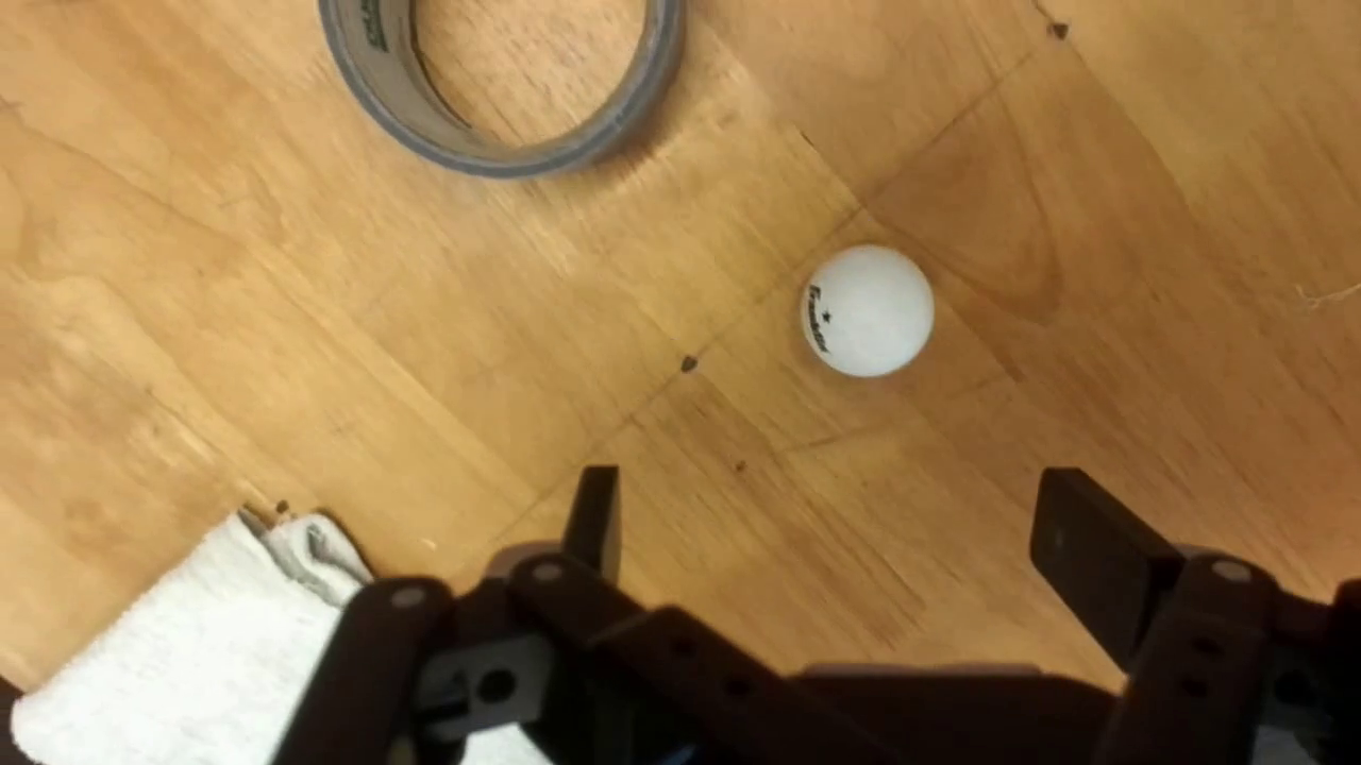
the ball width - 3.9 cm.
